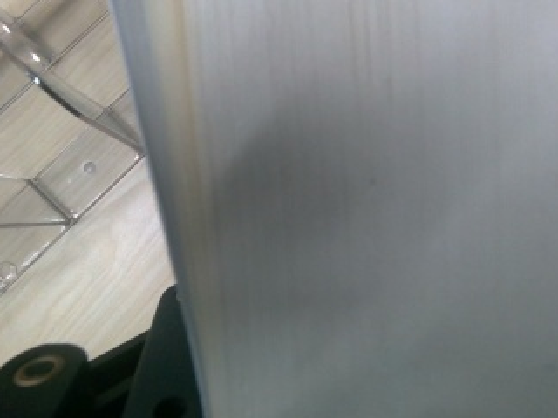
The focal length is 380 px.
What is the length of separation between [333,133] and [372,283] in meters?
0.02

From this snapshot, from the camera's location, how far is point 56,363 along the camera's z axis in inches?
2.45

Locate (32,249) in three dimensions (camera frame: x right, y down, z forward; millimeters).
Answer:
(-189, 31, 289)

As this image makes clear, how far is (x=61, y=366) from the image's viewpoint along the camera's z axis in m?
0.06

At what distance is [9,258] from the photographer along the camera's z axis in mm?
288

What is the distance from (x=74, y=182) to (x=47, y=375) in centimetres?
26.6

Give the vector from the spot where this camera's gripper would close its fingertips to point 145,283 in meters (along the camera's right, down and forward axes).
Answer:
(-0.115, 0.051, 0.182)

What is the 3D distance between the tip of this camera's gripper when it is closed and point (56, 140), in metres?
0.26

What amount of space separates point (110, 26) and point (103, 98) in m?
0.06

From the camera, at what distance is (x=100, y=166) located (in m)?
0.29

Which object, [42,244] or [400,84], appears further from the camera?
[42,244]

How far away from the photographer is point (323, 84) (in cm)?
5.5

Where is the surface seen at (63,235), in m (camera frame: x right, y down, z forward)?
(-0.166, 0.021, 0.291)

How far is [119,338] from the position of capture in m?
0.29

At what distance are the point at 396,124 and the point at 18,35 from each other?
0.34 m

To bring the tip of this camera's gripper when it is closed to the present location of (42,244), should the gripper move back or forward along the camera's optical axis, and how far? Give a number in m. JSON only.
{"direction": "forward", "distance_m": 0.177}

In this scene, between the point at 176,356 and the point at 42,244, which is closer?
the point at 176,356

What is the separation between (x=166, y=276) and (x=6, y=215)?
0.13m

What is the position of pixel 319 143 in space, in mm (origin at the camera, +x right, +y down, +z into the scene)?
(6, -10, 55)

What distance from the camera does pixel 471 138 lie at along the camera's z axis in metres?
0.06

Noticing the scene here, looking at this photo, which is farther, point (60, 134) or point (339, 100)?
point (60, 134)

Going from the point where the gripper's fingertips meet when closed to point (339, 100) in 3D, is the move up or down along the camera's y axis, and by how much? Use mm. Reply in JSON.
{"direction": "up", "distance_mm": 22}

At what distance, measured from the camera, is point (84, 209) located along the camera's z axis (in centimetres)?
29.2

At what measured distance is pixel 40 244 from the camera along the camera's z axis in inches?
11.40

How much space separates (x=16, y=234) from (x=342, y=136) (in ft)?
1.03
